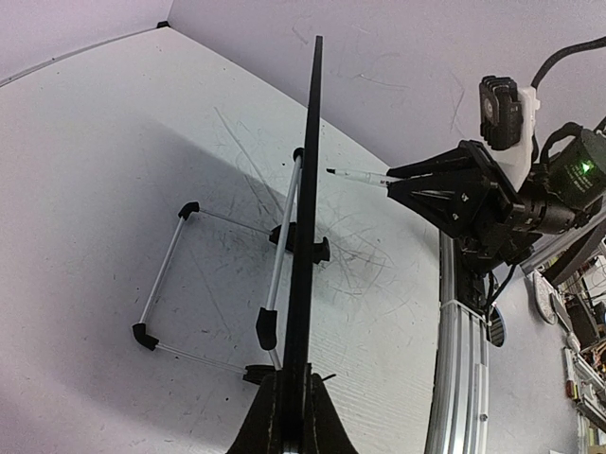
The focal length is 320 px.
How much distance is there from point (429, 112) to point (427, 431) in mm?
536

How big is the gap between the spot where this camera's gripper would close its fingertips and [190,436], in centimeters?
18.1

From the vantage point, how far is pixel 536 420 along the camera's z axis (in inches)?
15.13

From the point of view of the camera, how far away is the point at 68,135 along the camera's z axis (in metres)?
0.31

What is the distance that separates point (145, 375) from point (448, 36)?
0.65 meters

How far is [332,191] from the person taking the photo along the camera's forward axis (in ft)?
1.56

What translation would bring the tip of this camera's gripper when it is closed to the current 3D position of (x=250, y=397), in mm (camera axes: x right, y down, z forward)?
(-39, 100, 154)

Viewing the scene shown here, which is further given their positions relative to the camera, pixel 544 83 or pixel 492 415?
pixel 544 83

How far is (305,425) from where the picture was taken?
6.9cm

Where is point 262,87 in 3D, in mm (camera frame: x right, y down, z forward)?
(-61, -255, 576)

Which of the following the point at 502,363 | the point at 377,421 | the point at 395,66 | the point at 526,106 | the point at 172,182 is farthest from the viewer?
the point at 395,66

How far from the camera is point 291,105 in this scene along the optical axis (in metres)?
0.58

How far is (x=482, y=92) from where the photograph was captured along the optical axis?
20.1 cm

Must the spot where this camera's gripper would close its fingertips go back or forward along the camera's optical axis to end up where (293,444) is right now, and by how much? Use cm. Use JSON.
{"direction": "back", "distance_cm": 2.5}

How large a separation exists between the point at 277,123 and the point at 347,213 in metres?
0.19

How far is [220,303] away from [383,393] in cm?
20.1

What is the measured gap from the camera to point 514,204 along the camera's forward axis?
8.14 inches

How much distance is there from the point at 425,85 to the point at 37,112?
62.7cm

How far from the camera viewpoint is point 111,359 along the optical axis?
21.1cm

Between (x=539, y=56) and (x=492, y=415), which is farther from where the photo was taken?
(x=539, y=56)

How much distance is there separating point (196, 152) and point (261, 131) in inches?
5.06

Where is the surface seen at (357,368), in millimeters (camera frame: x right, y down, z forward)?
(66, 157, 314)

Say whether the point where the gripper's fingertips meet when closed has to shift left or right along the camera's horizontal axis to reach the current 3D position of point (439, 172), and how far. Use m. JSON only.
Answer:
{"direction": "right", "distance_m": 0.122}

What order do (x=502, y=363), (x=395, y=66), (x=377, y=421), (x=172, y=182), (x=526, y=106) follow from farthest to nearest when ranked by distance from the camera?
(x=395, y=66) > (x=502, y=363) > (x=172, y=182) > (x=377, y=421) > (x=526, y=106)

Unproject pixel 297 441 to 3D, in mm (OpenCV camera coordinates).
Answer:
(1, 56, 69)

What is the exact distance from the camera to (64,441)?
154 mm

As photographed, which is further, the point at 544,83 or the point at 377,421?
the point at 544,83
